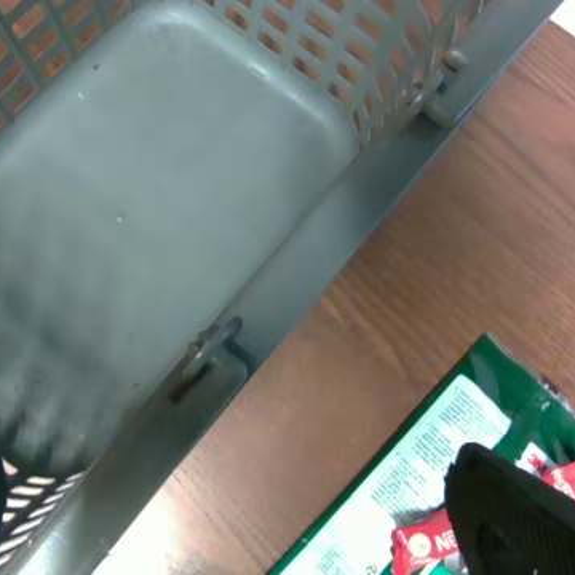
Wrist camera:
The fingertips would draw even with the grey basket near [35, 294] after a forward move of 28.7 centimeters.
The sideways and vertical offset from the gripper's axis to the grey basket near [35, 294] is 14.4 centimeters left and 10.8 centimeters down.
